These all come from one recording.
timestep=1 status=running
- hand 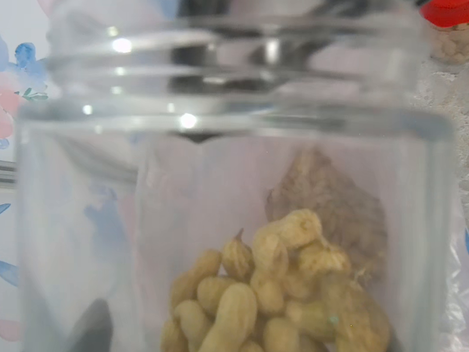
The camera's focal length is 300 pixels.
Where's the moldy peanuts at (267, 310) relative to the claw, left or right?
right

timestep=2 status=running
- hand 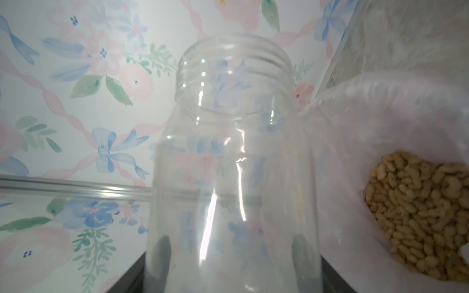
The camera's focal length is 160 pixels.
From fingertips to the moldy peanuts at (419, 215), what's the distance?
42.5 cm.

